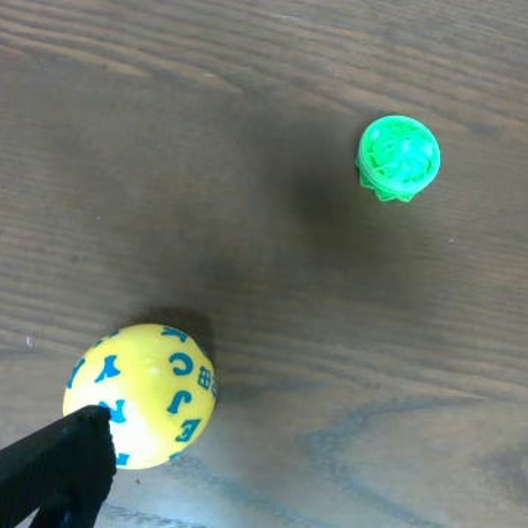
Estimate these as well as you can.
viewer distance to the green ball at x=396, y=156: 29.0 centimetres.
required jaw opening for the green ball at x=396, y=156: 5.2 centimetres.
